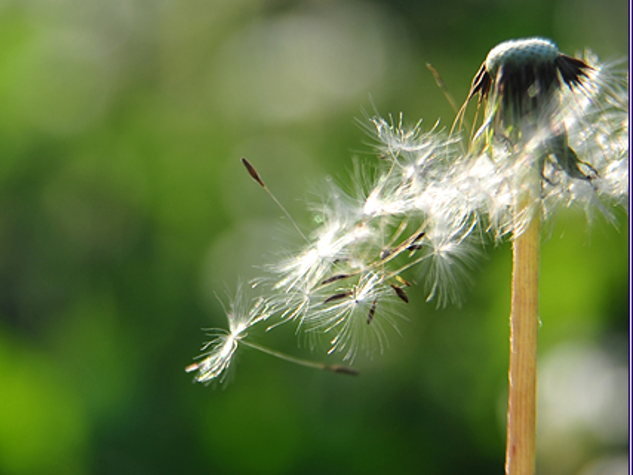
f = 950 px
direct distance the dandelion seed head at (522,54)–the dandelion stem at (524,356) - 2.5 cm
